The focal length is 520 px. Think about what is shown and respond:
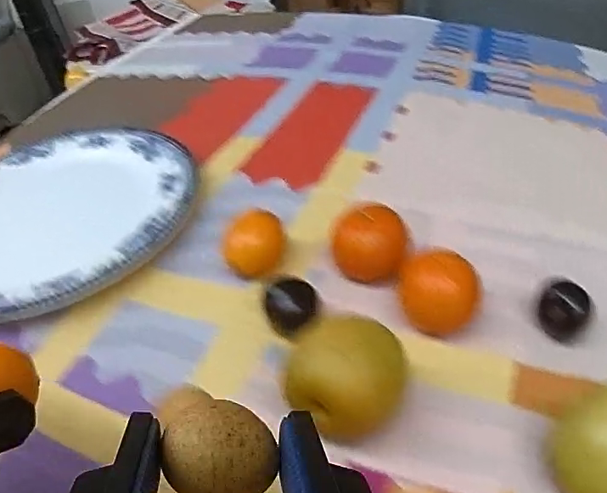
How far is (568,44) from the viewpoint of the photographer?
587mm

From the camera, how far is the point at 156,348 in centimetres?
24.1

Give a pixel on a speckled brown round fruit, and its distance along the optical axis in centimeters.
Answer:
(218, 451), 11.0 centimeters

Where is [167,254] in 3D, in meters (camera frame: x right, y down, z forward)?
(-0.078, 0.005, 0.294)

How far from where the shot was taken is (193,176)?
334 mm

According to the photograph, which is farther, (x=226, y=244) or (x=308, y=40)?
(x=308, y=40)

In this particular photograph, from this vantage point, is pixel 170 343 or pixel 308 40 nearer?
pixel 170 343

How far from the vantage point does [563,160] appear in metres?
0.361

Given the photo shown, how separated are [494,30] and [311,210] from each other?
0.466 meters

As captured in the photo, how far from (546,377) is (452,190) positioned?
14.9cm

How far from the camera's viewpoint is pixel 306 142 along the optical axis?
1.276 feet

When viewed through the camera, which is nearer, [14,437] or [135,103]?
[14,437]

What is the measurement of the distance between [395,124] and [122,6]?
1.771m

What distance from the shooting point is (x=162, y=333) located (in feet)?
0.816

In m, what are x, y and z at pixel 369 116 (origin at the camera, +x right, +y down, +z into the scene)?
(0.056, -0.105, 0.417)

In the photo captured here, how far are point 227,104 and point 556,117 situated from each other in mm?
294

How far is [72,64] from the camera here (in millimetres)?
1362

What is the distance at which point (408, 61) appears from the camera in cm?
51.7
